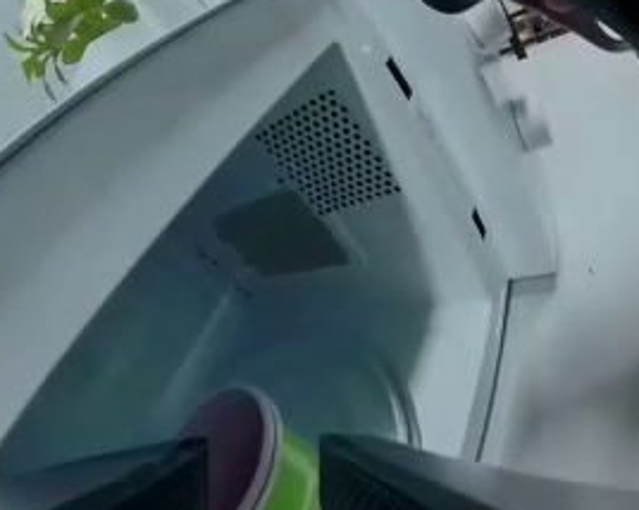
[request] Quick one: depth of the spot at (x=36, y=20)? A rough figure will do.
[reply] Around 18 centimeters
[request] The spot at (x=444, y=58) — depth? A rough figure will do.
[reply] Around 17 centimeters
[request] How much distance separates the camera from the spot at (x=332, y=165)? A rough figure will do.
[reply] Around 19 centimeters
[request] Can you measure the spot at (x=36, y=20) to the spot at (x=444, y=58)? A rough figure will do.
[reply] Around 27 centimeters
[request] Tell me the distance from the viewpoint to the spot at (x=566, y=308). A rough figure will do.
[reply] Around 23 centimeters
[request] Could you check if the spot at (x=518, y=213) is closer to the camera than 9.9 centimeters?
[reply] No
